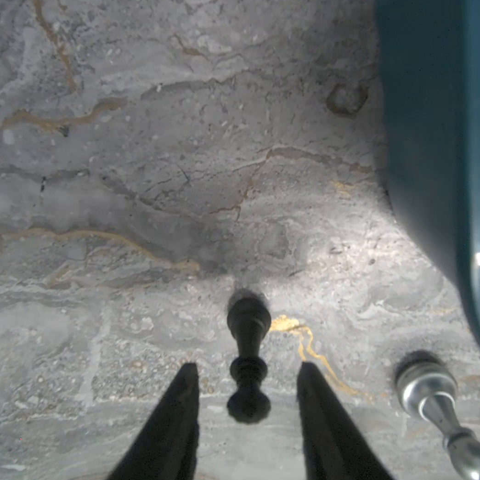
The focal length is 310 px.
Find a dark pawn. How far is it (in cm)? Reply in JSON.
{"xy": [249, 320], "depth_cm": 12.1}
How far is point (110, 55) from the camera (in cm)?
10.6
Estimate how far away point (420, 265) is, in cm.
12.6
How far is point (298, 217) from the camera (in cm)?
12.1
